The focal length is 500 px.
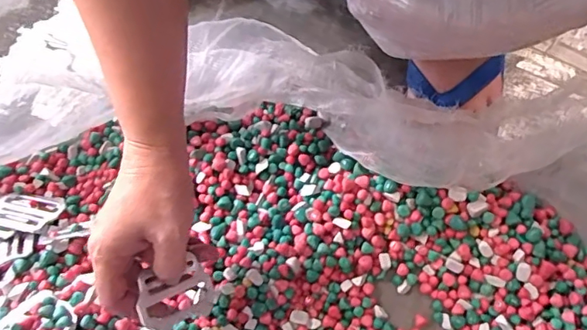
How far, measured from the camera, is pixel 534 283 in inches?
16.03

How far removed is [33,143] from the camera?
1.662 ft

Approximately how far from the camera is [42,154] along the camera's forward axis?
510 millimetres

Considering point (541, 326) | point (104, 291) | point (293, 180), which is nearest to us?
point (104, 291)

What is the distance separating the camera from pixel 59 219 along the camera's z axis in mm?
478

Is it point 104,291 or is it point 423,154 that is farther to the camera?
point 423,154

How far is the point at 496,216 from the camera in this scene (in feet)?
1.399

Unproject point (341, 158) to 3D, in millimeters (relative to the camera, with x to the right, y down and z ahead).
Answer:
(45, -6, 463)

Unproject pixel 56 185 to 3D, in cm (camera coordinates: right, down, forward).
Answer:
(-22.8, 2.0, 50.0)

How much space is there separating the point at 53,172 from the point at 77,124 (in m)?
0.053

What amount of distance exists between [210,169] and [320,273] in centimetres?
14.0

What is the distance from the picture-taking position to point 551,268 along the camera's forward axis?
0.409 metres

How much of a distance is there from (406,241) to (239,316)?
156mm

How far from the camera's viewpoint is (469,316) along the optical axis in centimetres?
41.8

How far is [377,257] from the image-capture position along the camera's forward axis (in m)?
0.437

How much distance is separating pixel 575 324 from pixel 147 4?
1.312ft

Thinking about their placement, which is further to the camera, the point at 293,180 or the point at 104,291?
the point at 293,180

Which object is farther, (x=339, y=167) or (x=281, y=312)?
(x=339, y=167)

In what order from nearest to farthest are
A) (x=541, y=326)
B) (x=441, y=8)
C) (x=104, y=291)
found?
(x=441, y=8) < (x=104, y=291) < (x=541, y=326)

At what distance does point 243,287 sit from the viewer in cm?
42.1

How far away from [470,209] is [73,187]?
37.6 cm

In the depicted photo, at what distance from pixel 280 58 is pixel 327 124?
89mm

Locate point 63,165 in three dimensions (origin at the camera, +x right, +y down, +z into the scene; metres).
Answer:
(-0.226, 0.000, 0.509)
